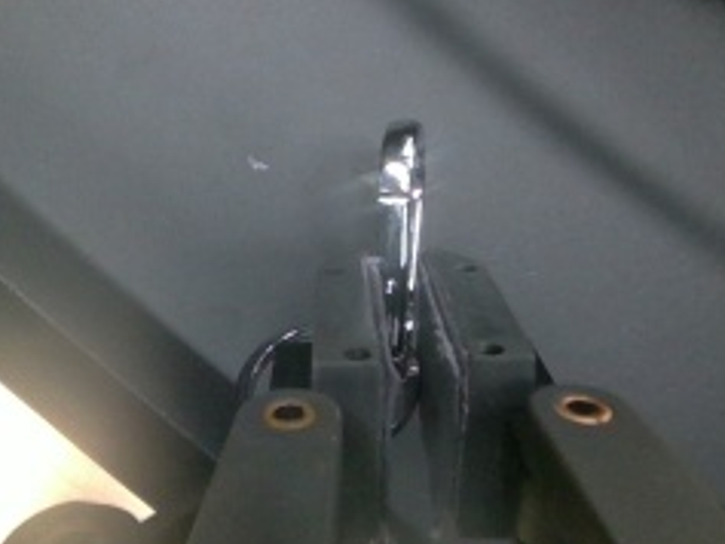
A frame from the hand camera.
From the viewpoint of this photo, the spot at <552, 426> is 6.9 centimetres away.
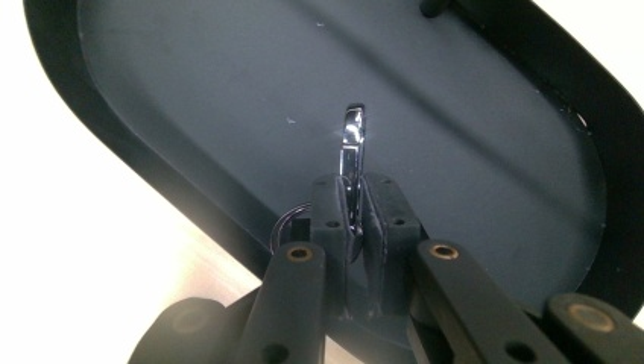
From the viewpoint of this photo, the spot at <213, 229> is 15.8 centimetres away.
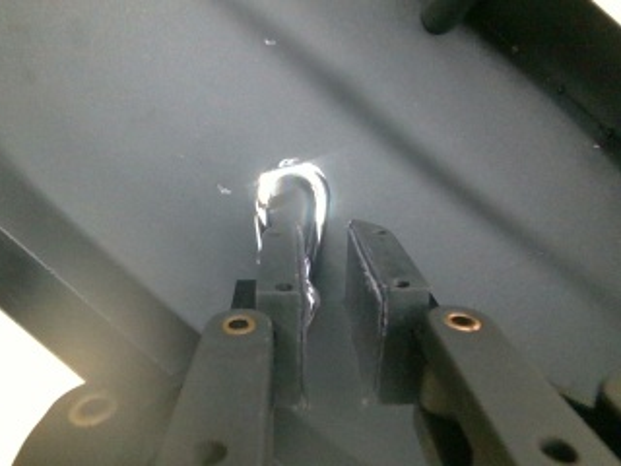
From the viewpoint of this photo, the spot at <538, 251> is 13.9 centimetres away.
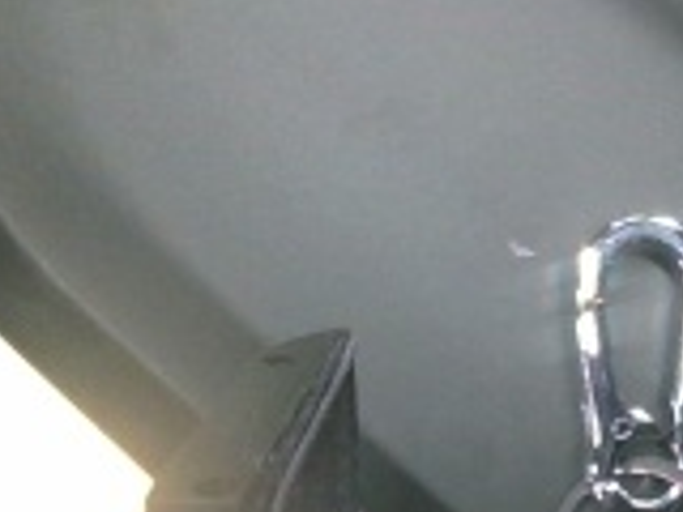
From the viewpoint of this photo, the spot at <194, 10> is 17.0 centimetres away.
